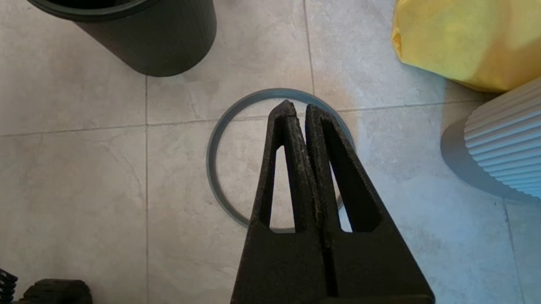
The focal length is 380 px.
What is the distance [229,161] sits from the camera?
2.173 ft

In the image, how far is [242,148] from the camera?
66.5 cm

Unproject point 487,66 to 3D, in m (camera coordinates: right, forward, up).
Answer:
(0.313, 0.532, 0.124)

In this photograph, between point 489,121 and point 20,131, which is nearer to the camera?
point 489,121

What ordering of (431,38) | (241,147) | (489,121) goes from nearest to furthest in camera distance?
(489,121) < (431,38) < (241,147)

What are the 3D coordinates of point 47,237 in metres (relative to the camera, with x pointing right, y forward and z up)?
(-0.379, 0.652, -0.146)

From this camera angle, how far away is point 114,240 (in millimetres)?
649

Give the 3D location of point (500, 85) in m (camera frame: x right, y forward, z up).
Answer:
(0.337, 0.540, 0.097)

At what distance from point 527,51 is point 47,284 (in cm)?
71.6

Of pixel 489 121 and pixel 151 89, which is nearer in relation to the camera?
pixel 489 121

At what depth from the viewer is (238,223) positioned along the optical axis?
64.7 centimetres

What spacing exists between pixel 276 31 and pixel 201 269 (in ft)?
1.45

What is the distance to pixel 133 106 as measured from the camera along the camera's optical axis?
26.87 inches

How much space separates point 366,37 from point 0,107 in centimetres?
68.4

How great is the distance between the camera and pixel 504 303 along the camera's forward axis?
61.7 centimetres

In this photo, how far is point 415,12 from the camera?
0.60m

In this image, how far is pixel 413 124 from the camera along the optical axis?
2.177 feet

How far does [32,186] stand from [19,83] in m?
0.20

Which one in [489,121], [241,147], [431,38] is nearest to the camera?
[489,121]

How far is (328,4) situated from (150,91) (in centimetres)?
37.0

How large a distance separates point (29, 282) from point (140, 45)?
0.44 meters

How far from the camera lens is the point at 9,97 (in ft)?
2.25

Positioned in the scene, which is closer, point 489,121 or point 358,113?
point 489,121
